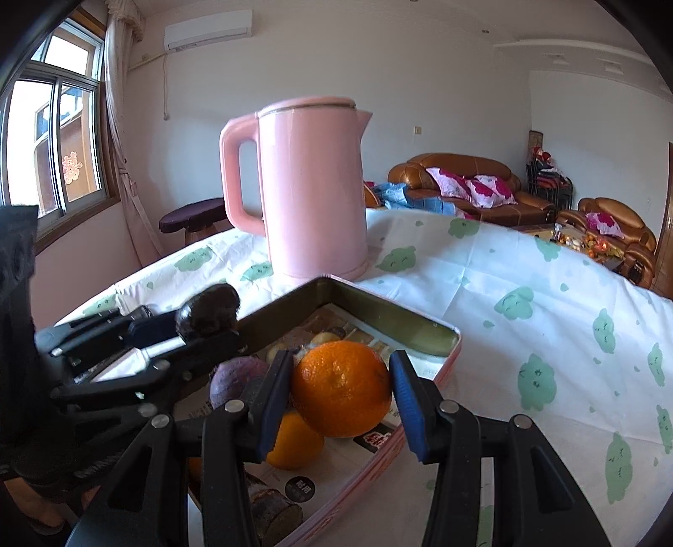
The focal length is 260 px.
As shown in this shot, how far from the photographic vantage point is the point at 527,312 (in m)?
0.25

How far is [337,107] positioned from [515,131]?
4.31 meters

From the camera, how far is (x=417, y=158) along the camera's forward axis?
7.976 feet

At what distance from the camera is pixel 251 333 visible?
209 millimetres

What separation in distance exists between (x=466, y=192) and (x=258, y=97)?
209.2 centimetres

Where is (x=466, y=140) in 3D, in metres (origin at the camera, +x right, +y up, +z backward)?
(1.597, 1.888, -2.579)

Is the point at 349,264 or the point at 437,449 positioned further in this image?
the point at 349,264

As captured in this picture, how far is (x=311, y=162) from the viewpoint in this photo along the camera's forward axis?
0.25 metres

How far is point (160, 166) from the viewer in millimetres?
1670

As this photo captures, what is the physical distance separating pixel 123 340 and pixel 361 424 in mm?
140

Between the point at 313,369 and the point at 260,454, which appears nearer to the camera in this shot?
the point at 260,454

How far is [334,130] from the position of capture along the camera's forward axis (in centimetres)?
23.9

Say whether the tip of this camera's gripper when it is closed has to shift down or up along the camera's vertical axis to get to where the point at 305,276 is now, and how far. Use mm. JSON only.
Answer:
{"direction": "up", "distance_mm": 53}

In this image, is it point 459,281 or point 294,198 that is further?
point 459,281

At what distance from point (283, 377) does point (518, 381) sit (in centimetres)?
20.1

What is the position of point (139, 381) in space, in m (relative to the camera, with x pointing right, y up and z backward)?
(-0.082, -0.037, -0.077)

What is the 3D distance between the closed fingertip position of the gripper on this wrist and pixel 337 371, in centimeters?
2.7

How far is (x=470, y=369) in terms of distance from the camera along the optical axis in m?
0.20

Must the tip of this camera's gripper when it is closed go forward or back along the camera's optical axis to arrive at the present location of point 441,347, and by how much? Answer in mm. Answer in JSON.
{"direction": "forward", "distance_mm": 65}

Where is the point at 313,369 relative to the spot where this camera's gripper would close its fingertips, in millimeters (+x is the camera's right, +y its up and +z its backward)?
(-12, 3, 25)

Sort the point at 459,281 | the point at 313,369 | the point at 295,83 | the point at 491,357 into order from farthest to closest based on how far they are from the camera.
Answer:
1. the point at 295,83
2. the point at 459,281
3. the point at 491,357
4. the point at 313,369

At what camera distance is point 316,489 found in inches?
4.82

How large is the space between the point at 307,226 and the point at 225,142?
15.9 centimetres

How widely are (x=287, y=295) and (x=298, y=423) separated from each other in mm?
118

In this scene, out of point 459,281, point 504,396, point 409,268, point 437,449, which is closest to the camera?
point 437,449

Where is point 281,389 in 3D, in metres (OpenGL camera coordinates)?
(-0.023, -0.039, -0.094)

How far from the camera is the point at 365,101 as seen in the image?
80.97 inches
